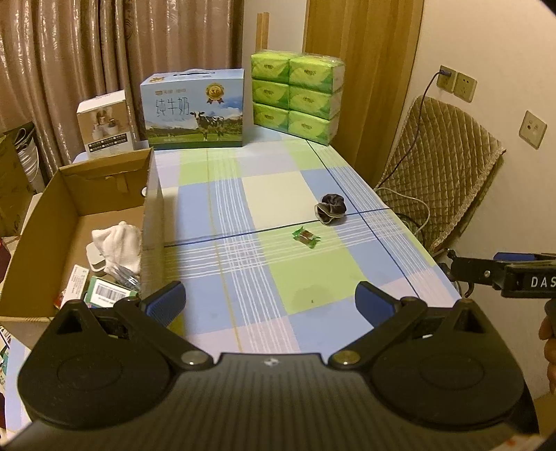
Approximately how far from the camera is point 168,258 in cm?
41.5

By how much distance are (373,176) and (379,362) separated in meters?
1.233

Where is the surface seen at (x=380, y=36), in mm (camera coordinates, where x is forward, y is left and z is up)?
(697, -394, 658)

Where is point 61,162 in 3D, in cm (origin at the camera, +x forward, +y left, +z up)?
(126.5, 138.1, 38.1)

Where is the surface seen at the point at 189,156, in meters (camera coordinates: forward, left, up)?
(0.658, 0.219, 0.170)

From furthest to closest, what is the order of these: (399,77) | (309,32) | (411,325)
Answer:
(399,77) → (309,32) → (411,325)

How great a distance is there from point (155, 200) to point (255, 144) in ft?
1.326

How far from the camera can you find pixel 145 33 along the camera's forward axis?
1.035 meters

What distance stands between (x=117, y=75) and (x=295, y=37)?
42.46 inches

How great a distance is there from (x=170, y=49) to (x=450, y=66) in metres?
1.364

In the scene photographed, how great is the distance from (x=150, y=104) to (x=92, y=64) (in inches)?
39.92

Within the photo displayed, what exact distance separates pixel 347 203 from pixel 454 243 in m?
0.637

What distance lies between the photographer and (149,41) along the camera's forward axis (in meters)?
1.084

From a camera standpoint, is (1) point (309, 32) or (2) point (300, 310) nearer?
(2) point (300, 310)

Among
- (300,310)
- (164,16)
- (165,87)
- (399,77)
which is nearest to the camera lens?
(300,310)

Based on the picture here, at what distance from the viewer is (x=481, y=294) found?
694 mm

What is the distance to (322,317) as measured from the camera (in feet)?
1.155

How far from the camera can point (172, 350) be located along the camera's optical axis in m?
0.061

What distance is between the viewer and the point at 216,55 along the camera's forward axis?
4.233 ft

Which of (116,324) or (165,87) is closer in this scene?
(116,324)

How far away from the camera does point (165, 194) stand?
53.8cm

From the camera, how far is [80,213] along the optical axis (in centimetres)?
45.7

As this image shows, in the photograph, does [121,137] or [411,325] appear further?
[121,137]
